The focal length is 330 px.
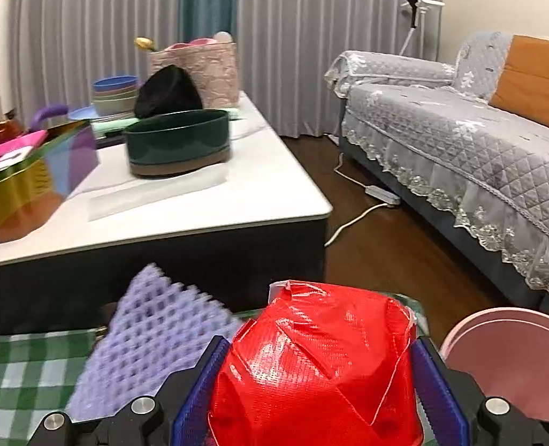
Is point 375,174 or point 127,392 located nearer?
point 127,392

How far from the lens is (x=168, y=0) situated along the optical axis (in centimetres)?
158.5

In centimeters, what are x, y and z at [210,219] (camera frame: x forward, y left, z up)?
(27.5, 5.4, 0.3)

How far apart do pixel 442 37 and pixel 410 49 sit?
0.975 ft

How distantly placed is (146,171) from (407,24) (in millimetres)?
2235

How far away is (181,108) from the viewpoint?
2.073 feet

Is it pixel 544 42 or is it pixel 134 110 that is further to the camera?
pixel 544 42

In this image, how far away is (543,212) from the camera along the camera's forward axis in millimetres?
503

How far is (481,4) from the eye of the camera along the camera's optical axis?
4.478ft

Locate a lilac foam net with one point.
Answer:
(146,341)

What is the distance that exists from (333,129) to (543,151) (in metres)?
1.725

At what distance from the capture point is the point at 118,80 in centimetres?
70.1

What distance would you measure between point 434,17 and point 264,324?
98.37 inches

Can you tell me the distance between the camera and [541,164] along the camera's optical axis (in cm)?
50.5

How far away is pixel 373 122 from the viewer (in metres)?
1.273

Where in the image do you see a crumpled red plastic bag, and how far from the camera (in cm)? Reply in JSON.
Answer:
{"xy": [322, 384], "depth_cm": 8.6}

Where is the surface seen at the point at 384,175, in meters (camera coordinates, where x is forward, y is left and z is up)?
(1.262, -0.435, 0.197)

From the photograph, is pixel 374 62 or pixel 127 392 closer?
pixel 127 392

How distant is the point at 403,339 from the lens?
0.340ft
